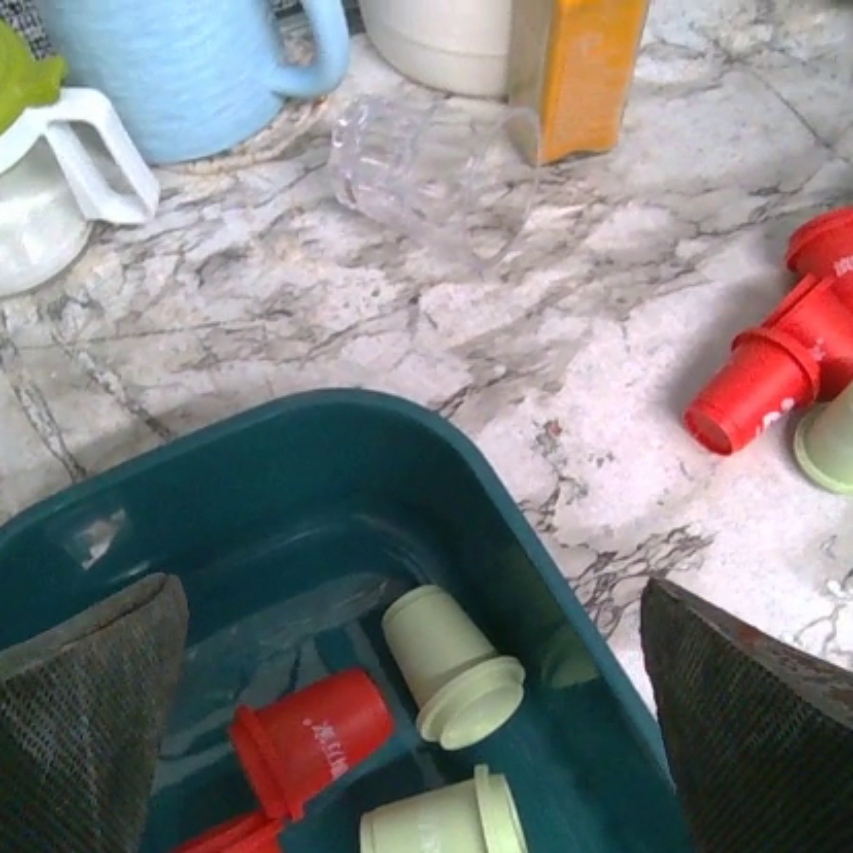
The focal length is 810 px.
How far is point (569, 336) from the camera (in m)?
0.330
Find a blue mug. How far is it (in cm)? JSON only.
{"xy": [196, 77], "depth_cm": 33.5}
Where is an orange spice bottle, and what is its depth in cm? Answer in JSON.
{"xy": [571, 46], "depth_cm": 31.7}
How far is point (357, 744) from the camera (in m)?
0.233
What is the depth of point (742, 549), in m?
0.287
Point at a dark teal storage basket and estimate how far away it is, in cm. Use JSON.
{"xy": [320, 503], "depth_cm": 27.9}
